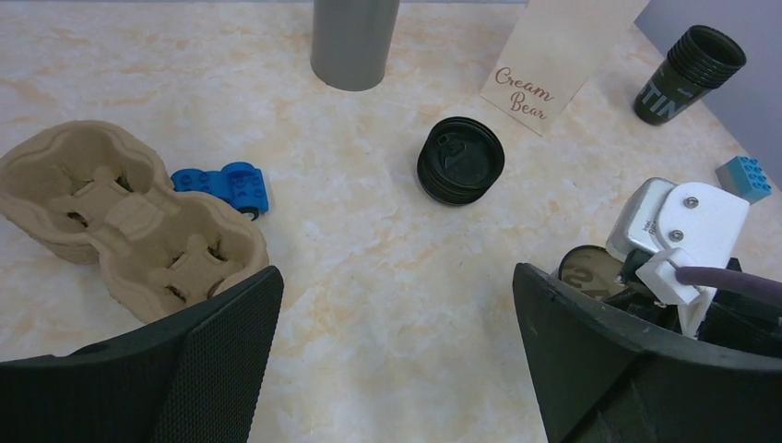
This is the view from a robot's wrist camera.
Q1. From the fingertips, how far forward (along the gripper axis) is the black lid at x=463, y=156 in m? Answer in a sentence.
A1. The gripper's remaining advance to be level with the black lid at x=463, y=156 is 0.272 metres.

Q2. Straight-line distance, gripper fingertips to the brown cup carrier at x=90, y=198 in m? Answer in a sentence.
A2. The brown cup carrier at x=90, y=198 lies roughly 0.340 metres from the fingertips.

Q3. From the jaws, how far left or right is the black lid at x=463, y=156 in m? Answer in a sentence.
A3. Lining my fingers up with the black lid at x=463, y=156 takes a sideways move of 0.075 metres right.

